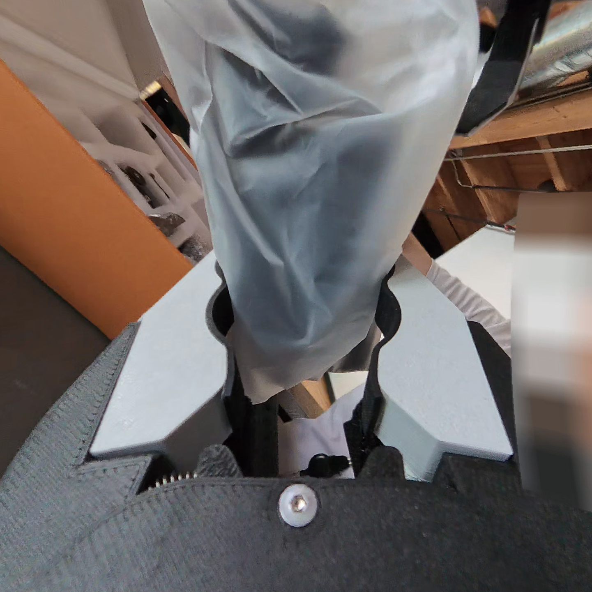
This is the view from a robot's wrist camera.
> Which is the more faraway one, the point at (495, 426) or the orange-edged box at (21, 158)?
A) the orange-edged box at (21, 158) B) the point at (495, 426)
A
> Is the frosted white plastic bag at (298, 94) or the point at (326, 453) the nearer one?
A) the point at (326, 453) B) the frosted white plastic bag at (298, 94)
B
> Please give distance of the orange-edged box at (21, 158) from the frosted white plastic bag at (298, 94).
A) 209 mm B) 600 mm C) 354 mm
A
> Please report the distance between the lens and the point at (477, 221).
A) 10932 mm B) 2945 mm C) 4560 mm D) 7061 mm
C
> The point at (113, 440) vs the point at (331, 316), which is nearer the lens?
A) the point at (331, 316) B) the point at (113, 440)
B
